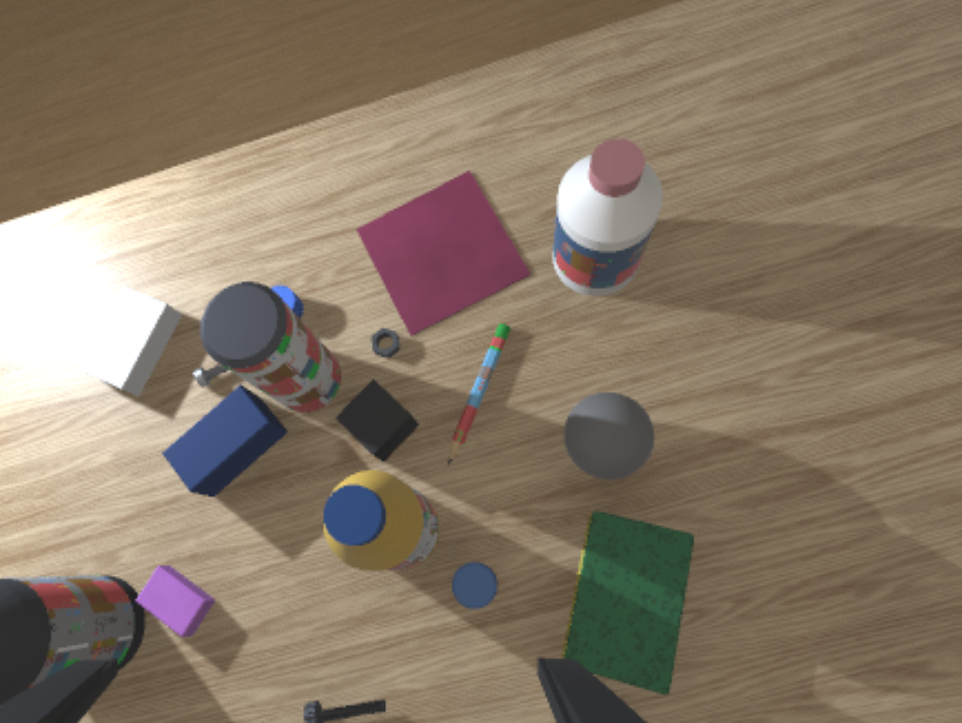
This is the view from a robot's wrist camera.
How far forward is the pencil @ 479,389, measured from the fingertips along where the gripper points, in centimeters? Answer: About 34.1 cm.
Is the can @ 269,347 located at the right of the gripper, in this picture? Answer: no
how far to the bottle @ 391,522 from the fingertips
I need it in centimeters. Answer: roughly 21.0 cm
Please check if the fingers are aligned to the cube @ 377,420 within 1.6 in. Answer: yes
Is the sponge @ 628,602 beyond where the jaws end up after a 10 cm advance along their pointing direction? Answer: yes
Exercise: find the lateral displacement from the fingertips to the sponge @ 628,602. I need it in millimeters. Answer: That's 156 mm right.
